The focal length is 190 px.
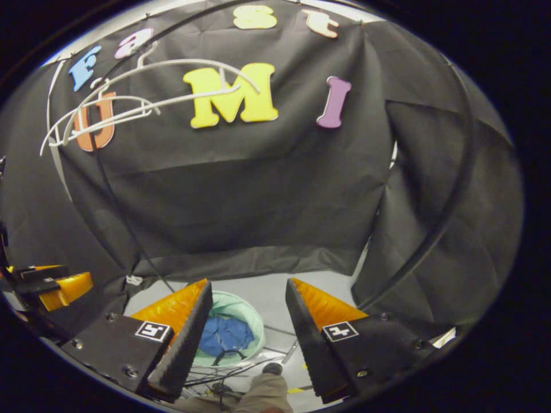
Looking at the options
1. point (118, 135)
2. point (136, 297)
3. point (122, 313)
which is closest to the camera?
point (118, 135)

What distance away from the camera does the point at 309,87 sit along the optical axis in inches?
24.34

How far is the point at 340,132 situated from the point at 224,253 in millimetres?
1096

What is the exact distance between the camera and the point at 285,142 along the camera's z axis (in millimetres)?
755

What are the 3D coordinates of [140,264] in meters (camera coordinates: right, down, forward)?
(-0.859, 0.431, 0.895)

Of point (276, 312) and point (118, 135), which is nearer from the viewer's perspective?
point (118, 135)

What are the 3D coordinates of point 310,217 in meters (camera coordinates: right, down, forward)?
(0.218, 0.076, 1.112)

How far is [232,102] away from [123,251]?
3.616ft

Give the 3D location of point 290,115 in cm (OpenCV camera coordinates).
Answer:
(7.6, -42.8, 67.6)

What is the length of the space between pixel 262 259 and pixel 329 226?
1.822 feet

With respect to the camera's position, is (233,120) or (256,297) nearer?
(233,120)

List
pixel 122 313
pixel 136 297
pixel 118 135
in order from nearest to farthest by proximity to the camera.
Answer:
pixel 118 135, pixel 122 313, pixel 136 297

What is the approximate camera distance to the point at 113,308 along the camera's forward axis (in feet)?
2.044

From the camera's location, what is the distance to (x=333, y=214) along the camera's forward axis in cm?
109.9

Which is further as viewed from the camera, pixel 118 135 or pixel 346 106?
pixel 346 106

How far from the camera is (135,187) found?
0.680 meters

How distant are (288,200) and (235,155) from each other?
16.24 inches

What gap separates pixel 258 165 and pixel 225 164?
149 mm

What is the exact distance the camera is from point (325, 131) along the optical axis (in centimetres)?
77.6

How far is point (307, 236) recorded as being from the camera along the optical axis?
4.003ft

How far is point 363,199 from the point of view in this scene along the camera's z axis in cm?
99.1

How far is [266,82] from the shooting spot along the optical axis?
56.3 centimetres

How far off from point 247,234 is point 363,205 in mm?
725
